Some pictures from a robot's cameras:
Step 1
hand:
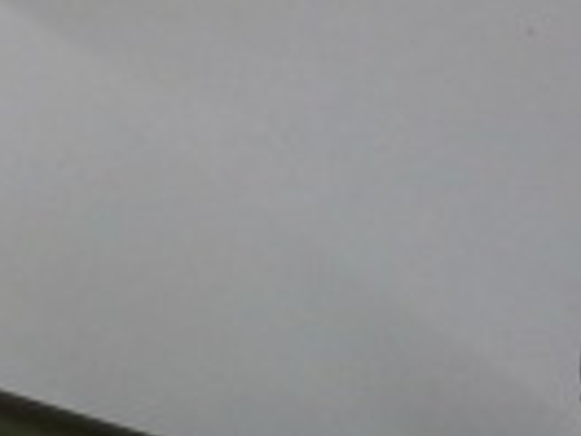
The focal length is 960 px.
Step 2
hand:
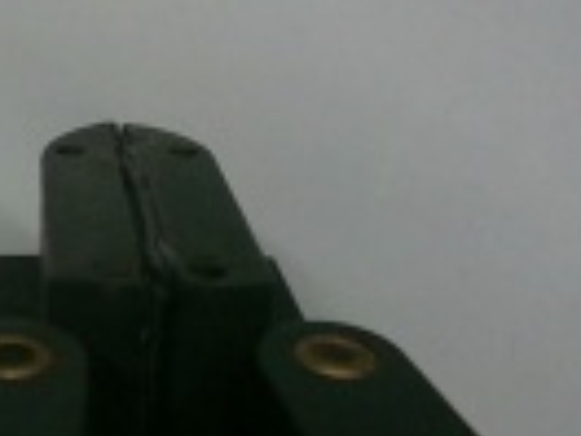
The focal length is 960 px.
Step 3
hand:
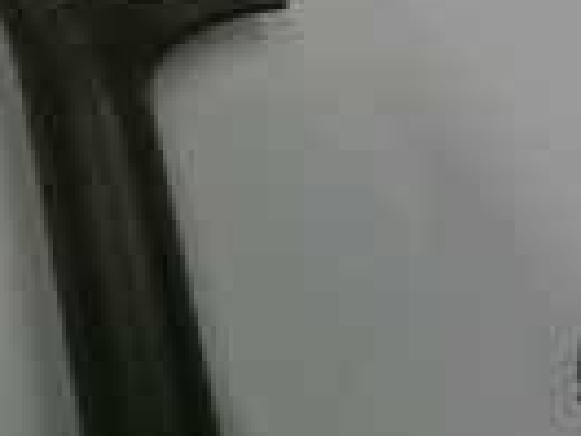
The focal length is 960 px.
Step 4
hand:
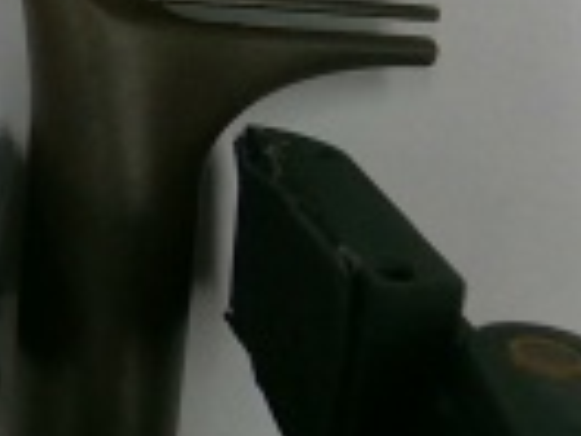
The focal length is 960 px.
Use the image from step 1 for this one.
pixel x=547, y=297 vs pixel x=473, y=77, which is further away Pixel x=473, y=77.
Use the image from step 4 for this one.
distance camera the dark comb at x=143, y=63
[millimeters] I'd say 83mm.
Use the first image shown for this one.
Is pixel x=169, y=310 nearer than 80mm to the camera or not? No.
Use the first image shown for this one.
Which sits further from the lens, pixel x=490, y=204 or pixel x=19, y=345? The farther one is pixel x=490, y=204.
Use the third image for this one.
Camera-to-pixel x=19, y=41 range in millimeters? 134mm.
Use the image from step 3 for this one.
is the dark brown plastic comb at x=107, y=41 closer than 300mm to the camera Yes.
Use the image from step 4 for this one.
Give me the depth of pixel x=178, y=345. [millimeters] Pixel x=178, y=345 sits about 92mm away.
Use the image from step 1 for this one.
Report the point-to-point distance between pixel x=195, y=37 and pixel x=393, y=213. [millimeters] 61mm or so.
